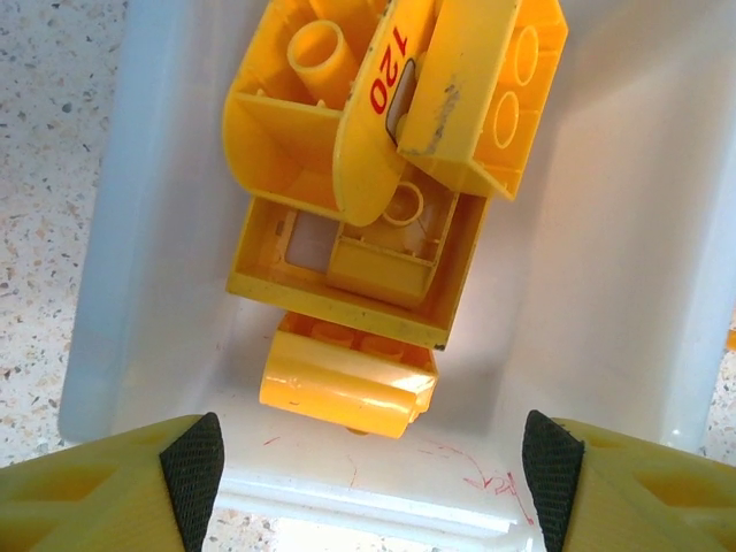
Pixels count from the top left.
* **the surface at (507, 306) vs the surface at (288, 60) nearer camera:** the surface at (288, 60)
* **the smooth white bin seen at (621, 286) distance from viewpoint:** 10.3 cm
* **measured depth of the surface at (236, 413):** 13.8 cm
* **range to the surface at (297, 527):** 16.6 cm
* **larger camera distance the surface at (616, 194) or the surface at (404, 293):** the surface at (404, 293)
* **the surface at (432, 496) observed depth:** 12.2 cm
